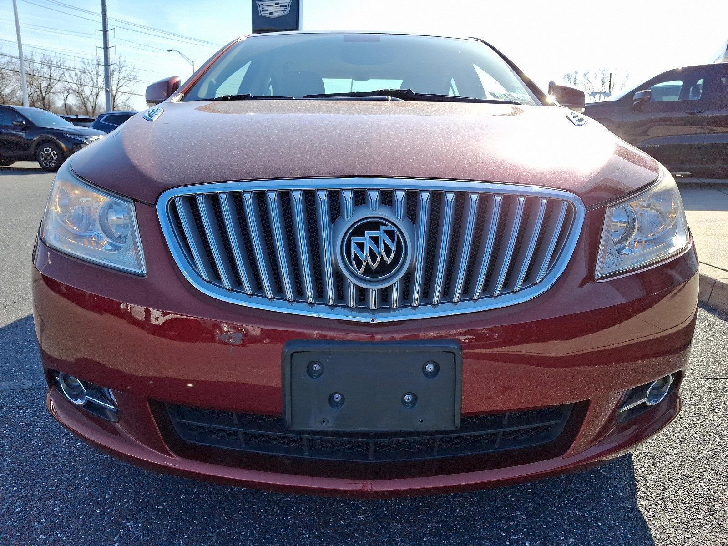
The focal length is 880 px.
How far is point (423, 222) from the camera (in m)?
2.291
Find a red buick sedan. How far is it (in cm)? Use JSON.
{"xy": [364, 272], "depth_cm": 228.2}
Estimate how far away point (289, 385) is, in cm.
226.8
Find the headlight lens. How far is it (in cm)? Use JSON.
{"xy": [92, 225], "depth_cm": 245.4}
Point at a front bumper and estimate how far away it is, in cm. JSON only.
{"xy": [252, 341], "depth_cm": 226.3}
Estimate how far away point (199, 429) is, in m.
2.442
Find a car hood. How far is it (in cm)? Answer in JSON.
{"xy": [364, 144], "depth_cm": 251.4}
